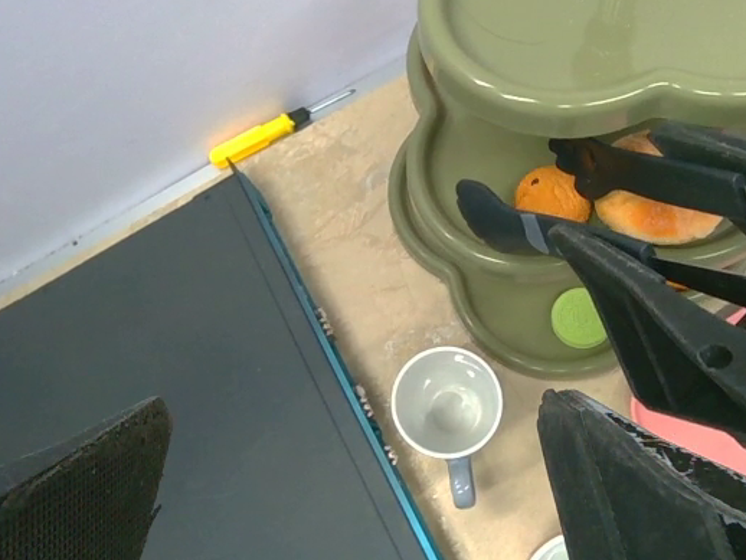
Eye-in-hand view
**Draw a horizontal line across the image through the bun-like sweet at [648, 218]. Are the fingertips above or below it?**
Below.

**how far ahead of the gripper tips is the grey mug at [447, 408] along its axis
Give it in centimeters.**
About 13.1 cm.

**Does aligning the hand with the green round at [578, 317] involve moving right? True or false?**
True.

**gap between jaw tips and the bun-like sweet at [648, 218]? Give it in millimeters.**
About 176 mm.

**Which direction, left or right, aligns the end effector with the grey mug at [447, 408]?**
Right.

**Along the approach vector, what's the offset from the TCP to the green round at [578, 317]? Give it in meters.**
About 0.218 m.

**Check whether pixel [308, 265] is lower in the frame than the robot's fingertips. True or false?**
False.

